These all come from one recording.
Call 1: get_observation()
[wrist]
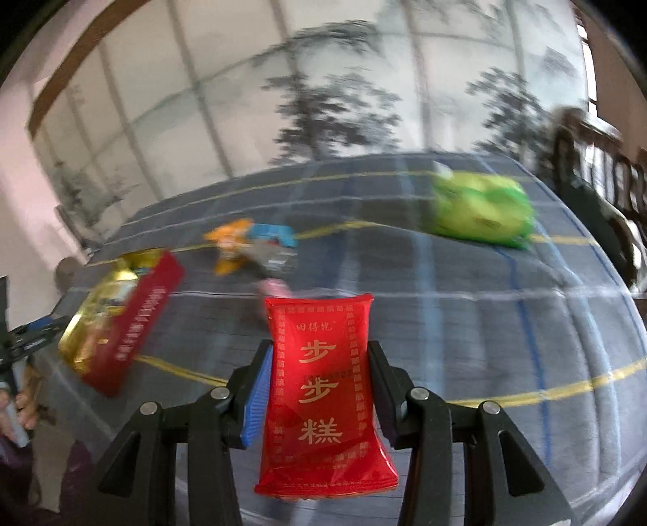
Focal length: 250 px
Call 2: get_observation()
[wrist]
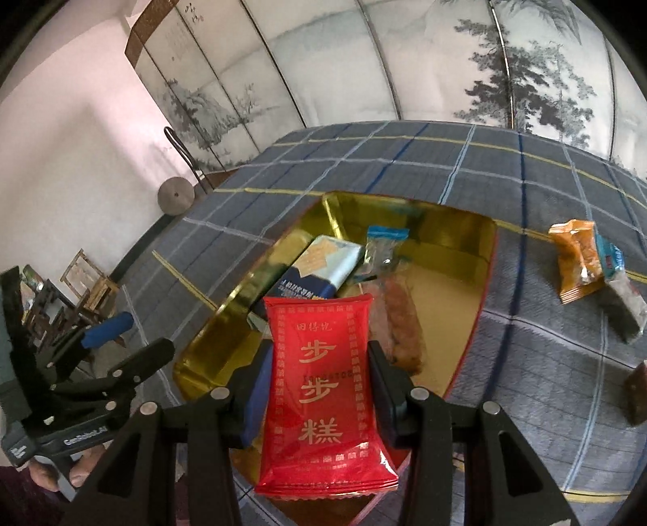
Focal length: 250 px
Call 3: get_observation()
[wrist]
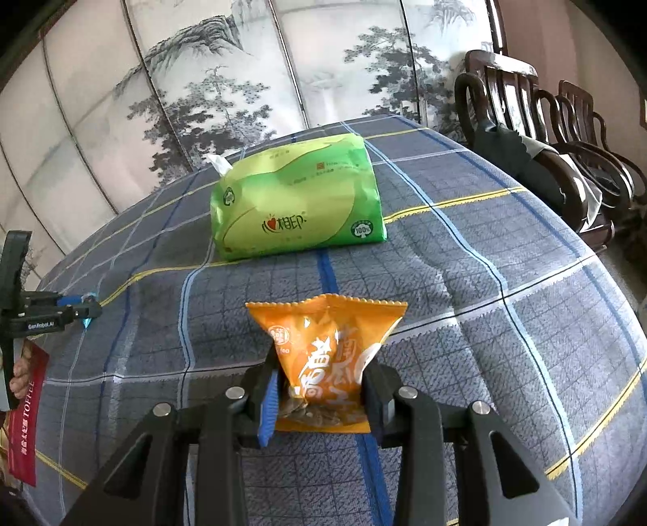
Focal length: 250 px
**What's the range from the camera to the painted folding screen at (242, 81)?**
662 millimeters

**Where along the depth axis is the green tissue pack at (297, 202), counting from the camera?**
158 millimeters

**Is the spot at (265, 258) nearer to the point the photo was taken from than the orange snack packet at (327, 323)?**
nope

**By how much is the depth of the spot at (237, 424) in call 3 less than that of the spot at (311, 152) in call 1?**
933 millimeters

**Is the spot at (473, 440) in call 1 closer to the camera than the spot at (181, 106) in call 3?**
yep

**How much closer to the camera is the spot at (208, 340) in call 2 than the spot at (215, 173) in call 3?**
202 millimeters

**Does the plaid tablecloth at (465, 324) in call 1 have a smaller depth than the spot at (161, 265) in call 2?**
yep

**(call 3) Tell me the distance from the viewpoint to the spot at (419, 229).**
177 millimeters

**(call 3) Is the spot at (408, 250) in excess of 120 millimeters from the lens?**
yep

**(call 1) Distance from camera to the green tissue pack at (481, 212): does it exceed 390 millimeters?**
nope

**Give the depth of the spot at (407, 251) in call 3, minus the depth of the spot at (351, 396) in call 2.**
75 millimeters

